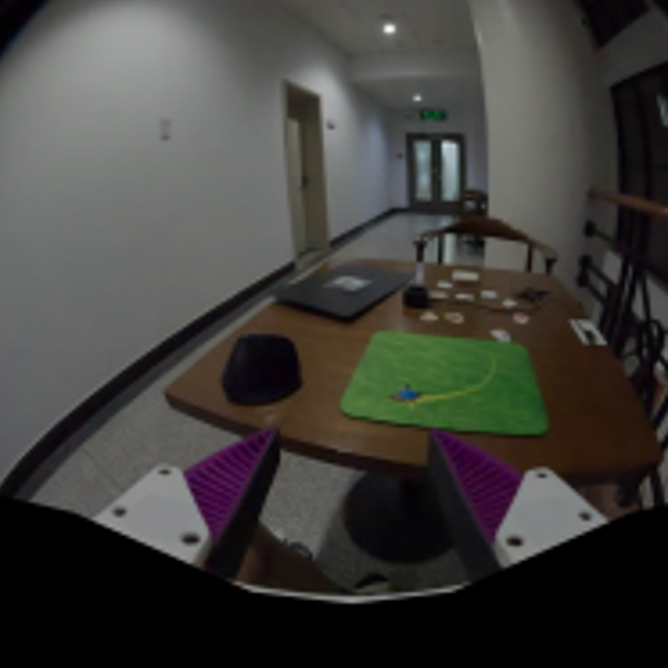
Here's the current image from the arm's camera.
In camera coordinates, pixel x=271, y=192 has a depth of 2669 millimeters.
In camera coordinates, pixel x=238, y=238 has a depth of 2428 millimeters.
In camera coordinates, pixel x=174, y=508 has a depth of 78 millimeters.
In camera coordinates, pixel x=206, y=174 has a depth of 1888 millimeters.
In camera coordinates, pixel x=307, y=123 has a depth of 3110 millimeters.
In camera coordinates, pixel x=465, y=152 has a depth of 5374 millimeters.
